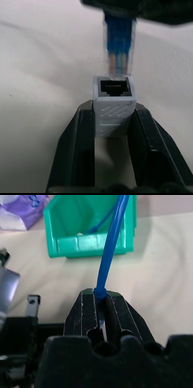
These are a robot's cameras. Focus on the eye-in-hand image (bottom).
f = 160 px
please estimate depth for the point at [80, 287]
I need it in millimetres.
202

please estimate depth for the point at [181, 260]
I need it in millimetres.
190

please estimate depth for the point at [31, 281]
I need it in millimetres.
234

please estimate depth for the point at [176, 361]
I need it in millimetres.
53

please estimate depth for the point at [33, 219]
I need it in millimetres.
358

please estimate depth for the point at [35, 333]
I need it in millimetres.
124

what depth is the point at [106, 257] at
I need it in millimetres.
86

I'm wondering how far the point at [176, 361] is from the point at [33, 219]. I need it in millimetres.
398

